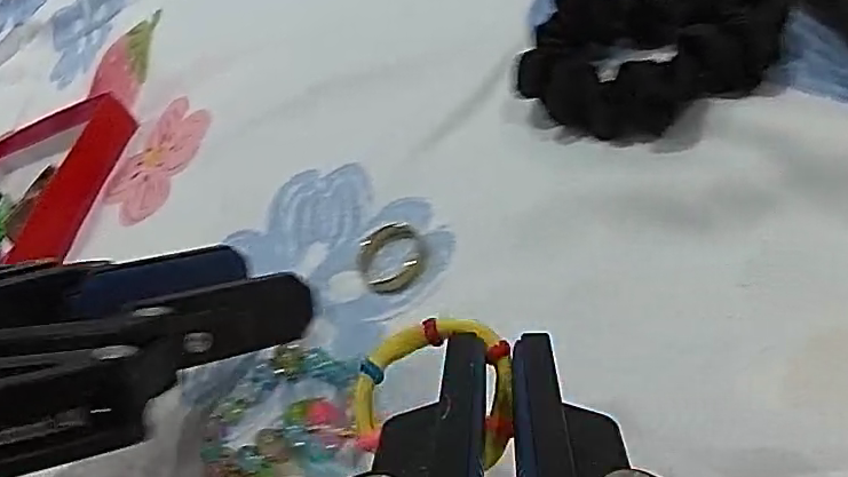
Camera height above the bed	16.1 centimetres
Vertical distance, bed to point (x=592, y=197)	0.0 centimetres
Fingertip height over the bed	4.8 centimetres
